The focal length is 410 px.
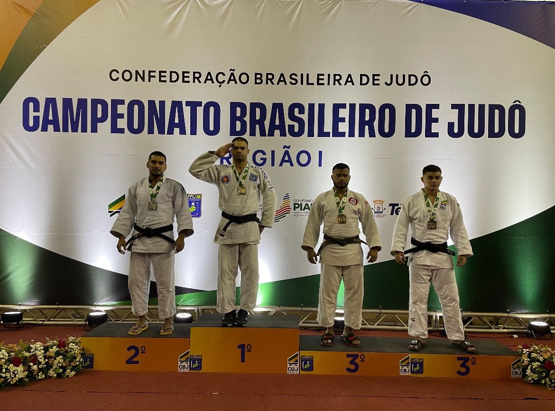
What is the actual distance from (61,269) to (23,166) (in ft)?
4.25

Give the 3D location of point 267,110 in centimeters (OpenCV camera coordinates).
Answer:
(-12, -113, 485)

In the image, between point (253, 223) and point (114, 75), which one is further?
point (114, 75)

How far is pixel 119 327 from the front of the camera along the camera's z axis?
3.86 m

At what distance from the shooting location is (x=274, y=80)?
4.85m

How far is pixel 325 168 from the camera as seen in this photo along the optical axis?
4832 millimetres

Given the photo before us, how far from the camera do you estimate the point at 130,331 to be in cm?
361

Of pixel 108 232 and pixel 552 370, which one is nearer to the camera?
pixel 552 370

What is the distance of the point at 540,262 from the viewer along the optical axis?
4.84 m

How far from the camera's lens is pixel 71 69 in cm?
482

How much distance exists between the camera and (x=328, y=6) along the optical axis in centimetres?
484

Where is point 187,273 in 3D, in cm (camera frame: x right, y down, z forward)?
(-108, 81, 485)

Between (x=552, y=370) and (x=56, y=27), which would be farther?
(x=56, y=27)

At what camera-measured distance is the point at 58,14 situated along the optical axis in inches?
191

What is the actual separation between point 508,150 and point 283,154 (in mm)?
2667

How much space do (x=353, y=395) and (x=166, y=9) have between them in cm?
456

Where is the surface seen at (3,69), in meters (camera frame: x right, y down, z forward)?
(-3.26, -1.61, 4.85)

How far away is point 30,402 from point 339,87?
13.9ft

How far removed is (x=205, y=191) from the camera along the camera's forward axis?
484 cm

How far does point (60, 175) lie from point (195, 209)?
1.64 m

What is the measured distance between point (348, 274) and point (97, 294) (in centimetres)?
308
